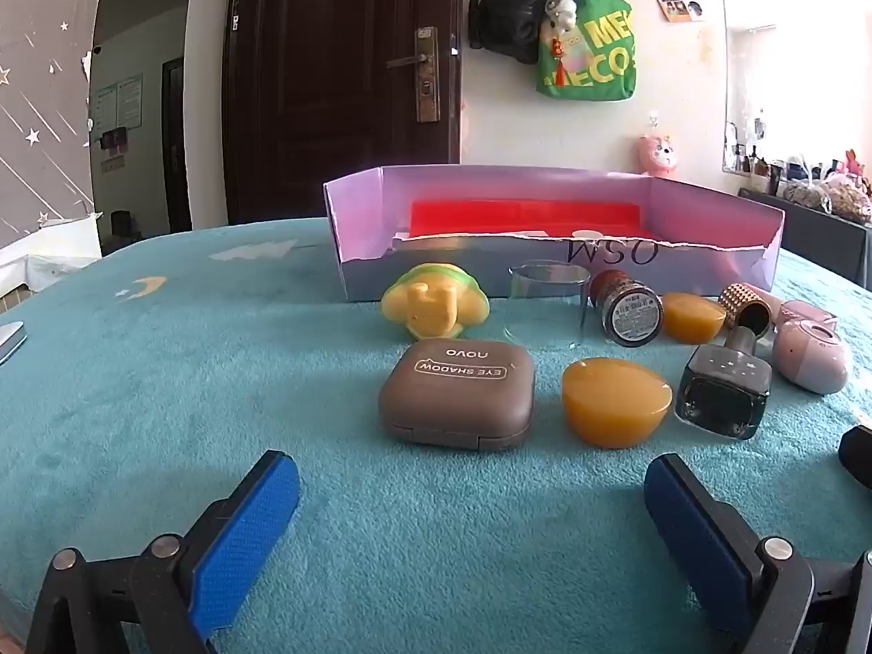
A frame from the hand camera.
Question: Which side edge of the image is the yellow-green toy not nearer to than the black bottle at [724, 386], right or left?
Answer: Right

Question: If I put my fingers on the right side of the black bottle at [724, 386], from the camera's view, are they between the black bottle at [724, 386] and the yellow-green toy?
Answer: No

Question: Would the purple box at [702, 254] mostly fit inside a crop of the image's right half?
Answer: Yes

